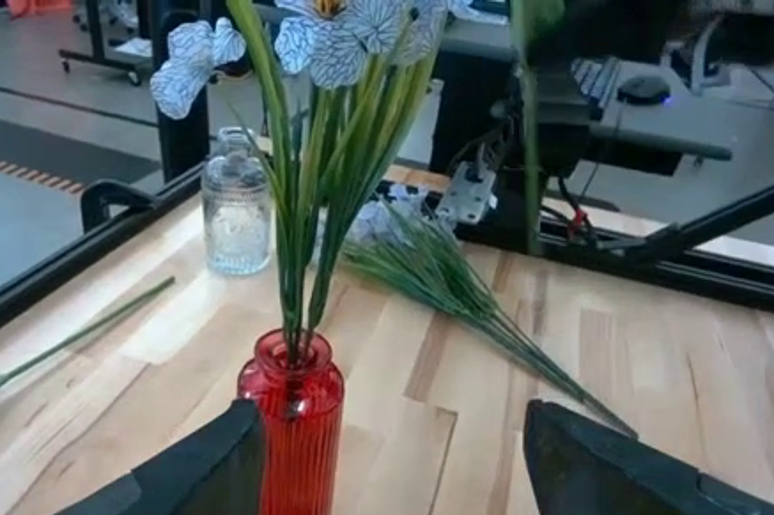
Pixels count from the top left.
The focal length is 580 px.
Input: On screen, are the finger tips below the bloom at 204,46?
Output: Yes.
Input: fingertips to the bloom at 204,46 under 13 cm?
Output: No.
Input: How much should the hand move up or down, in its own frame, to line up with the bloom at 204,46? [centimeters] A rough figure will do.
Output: You'd move 8 cm up.
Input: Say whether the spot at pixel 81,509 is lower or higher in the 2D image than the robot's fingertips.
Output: The spot at pixel 81,509 is lower in the 2D image.
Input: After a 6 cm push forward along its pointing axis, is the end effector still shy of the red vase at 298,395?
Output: Yes.
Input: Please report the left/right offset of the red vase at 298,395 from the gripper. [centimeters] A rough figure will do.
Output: 3 cm left, roughly.
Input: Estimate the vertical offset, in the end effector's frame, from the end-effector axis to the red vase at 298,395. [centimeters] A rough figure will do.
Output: Shift 6 cm down.
